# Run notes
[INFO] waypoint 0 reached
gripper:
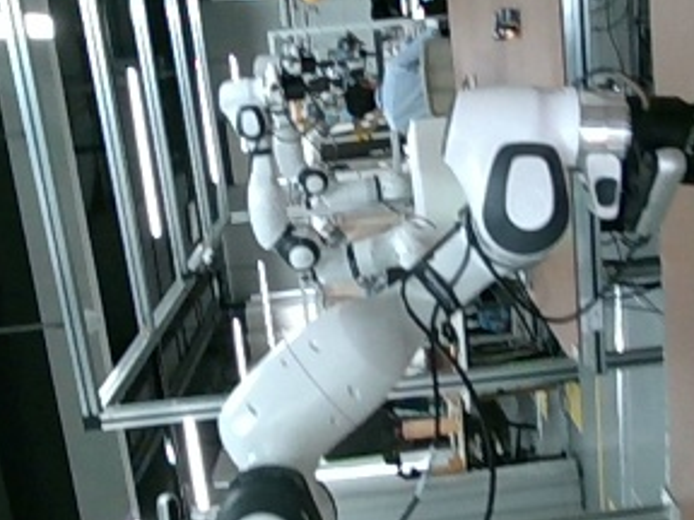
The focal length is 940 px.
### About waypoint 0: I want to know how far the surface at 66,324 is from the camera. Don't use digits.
two thousand two hundred sixty-six millimetres

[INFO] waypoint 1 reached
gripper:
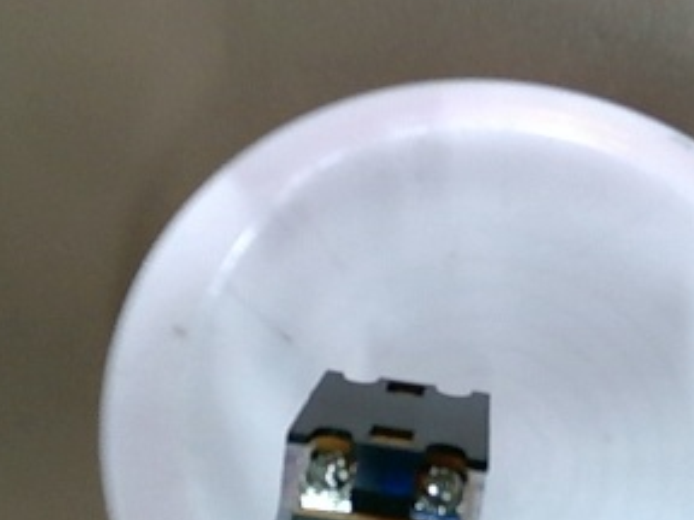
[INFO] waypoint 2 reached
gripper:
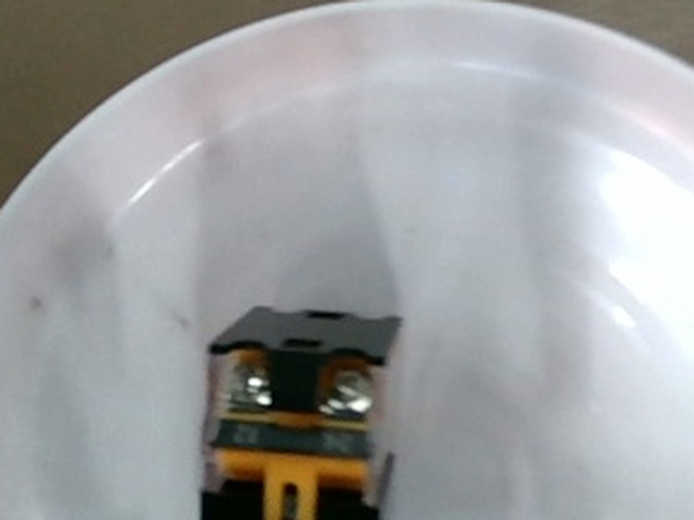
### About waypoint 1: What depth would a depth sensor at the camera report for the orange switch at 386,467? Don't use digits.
one hundred thirty-five millimetres

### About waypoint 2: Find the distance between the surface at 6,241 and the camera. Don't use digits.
one hundred seventy-three millimetres

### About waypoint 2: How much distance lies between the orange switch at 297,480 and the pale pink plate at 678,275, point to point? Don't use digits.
seventy-nine millimetres

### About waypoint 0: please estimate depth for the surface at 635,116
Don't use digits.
eight hundred sixty-seven millimetres

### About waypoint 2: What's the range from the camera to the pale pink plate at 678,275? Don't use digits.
one hundred seventy millimetres

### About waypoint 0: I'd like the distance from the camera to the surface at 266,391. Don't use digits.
eight hundred eighty-eight millimetres

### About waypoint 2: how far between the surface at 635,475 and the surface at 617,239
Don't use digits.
forty-six millimetres

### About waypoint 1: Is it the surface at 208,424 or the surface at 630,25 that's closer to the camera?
the surface at 630,25

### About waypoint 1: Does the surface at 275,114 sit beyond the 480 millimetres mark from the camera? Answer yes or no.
no

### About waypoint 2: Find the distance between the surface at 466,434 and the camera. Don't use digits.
one hundred seventy-nine millimetres

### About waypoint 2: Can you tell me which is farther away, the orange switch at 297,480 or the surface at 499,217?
the surface at 499,217

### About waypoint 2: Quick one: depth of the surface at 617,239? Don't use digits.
one hundred seventy millimetres

